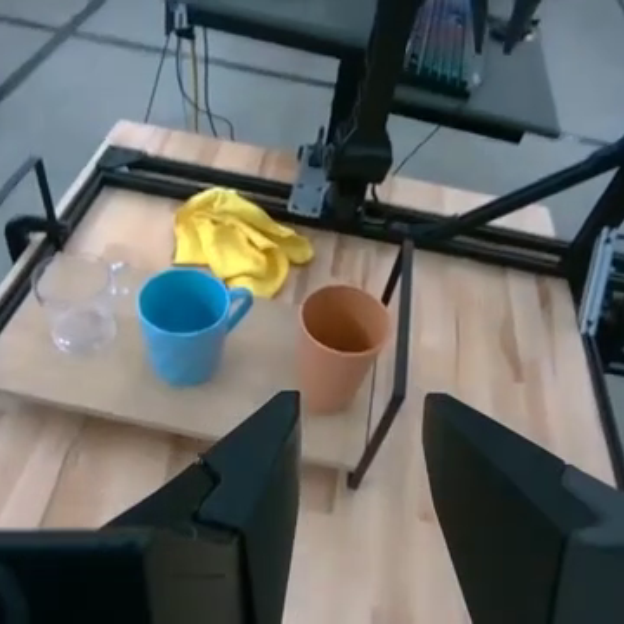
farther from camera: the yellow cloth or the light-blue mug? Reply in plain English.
Between the yellow cloth and the light-blue mug, the object deeper in the scene is the yellow cloth.
